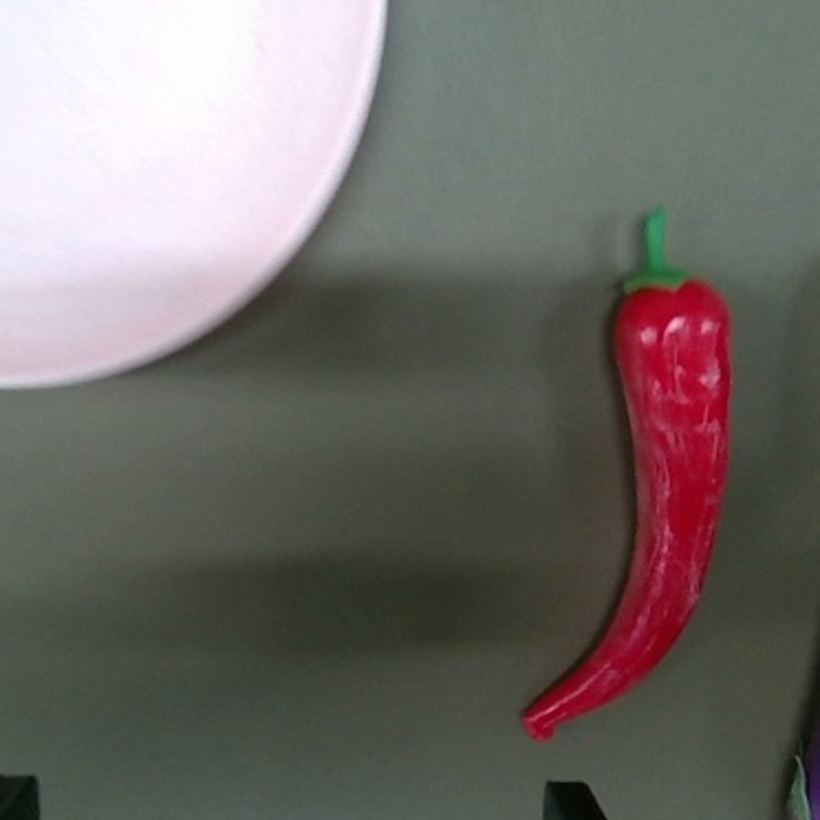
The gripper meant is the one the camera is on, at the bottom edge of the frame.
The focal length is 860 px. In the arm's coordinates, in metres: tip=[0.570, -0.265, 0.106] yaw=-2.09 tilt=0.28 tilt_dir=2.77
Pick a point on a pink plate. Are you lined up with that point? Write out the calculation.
Pink plate: pixel (12, 135)
Going straight down, the gripper lands at: (298, 542)
Offset right in the picture ≈ -0.071 m
Offset up in the picture ≈ 0.122 m
Picture right, in the arm's axes = (cos(yaw), sin(yaw)) = (cos(-2.09), sin(-2.09)) = (-0.496, -0.868)
Picture up, in the arm's axes = (-sin(yaw), cos(yaw)) = (0.868, -0.496)
Move = offset right × picture right + offset up × picture up = -0.071 × (-0.496, -0.868) + 0.122 × (0.868, -0.496) = (0.141, 0.001) m
New position = tip + move = (0.570, -0.265) + (0.141, 0.001) = (0.711, -0.264) m
Distance to move = √(0.141² + 0.001²) = 0.141 m
Lined up (within 0.02 m)? 0.141 ≥ 0.02, so no
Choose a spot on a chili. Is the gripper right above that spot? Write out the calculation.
Chili: pixel (662, 499)
Going straight down, the gripper lands at: (298, 542)
Offset right in the picture ≈ 0.109 m
Offset up in the picture ≈ 0.017 m
Picture right, in the arm's axes = (cos(yaw), sin(yaw)) = (cos(-2.09), sin(-2.09)) = (-0.496, -0.868)
Picture up, in the arm's axes = (-sin(yaw), cos(yaw)) = (0.868, -0.496)
Move = offset right × picture right + offset up × picture up = 0.109 × (-0.496, -0.868) + 0.017 × (0.868, -0.496) = (-0.039, -0.103) m
New position = tip + move = (0.570, -0.265) + (-0.039, -0.103) = (0.531, -0.368) m
Distance to move = √((-0.039)² + (-0.103)²) = 0.110 m
Lined up (within 0.02 m)? 0.110 ≥ 0.02, so no
